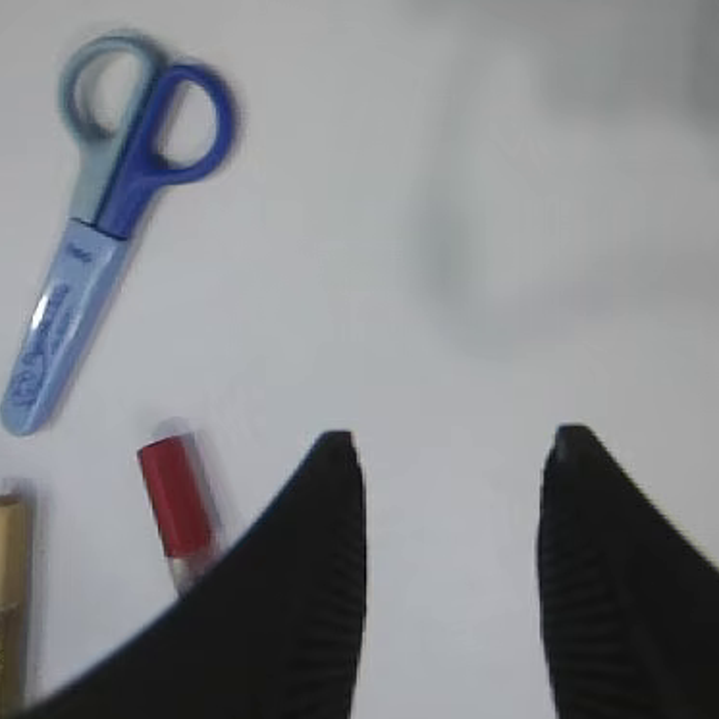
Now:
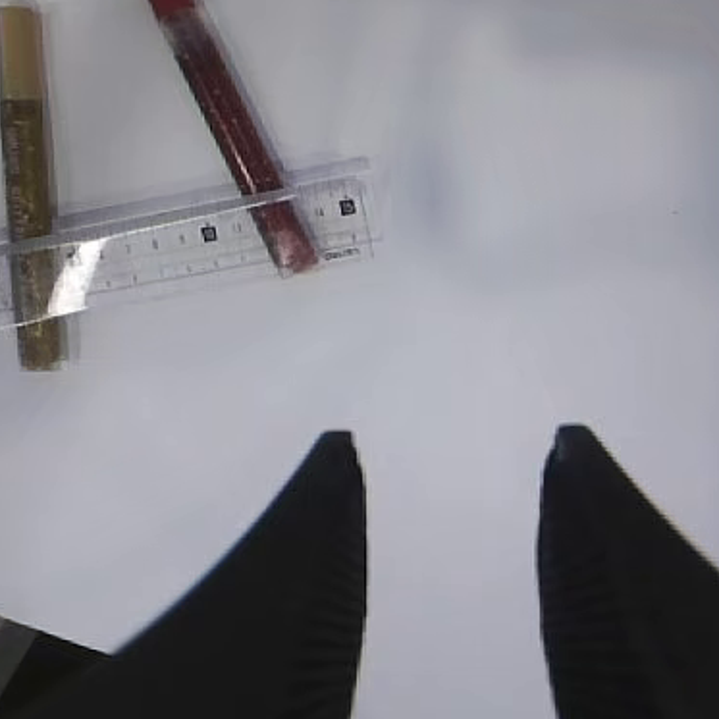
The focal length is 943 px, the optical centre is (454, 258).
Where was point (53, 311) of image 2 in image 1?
out of view
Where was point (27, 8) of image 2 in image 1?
[21, 496]
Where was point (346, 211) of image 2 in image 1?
out of view
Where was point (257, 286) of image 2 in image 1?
out of view
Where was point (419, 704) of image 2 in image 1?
out of view
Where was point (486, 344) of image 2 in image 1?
out of view
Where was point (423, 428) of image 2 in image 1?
out of view
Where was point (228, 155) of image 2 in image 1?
out of view
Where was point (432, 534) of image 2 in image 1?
out of view
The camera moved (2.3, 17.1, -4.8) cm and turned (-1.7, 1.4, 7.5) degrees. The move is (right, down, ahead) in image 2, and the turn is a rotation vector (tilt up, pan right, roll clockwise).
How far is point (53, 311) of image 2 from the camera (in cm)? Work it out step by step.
Same point in image 1: out of view, so can't triangulate
Depth ≈ 34.4 cm
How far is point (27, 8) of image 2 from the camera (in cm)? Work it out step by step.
Same point in image 1: (21, 496)
Lens distortion: small
Corrected for the turn = (21, 496) rotated by (1.7, -1.4, -7.5) degrees = (30, 525)
Disparity in y = 525 − 8 = 517 px
Pixels from centre = 525 − 258 = 267 px
Depth = (focal length × move down − pixels from centre × move ahead) ÷ disparity = (943 × 17.1 − 267 × (-4.8)) ÷ 517 = (16125.3 − (-1281.6)) ÷ 517 = 17406.9 ÷ 517 = 33.7 cm
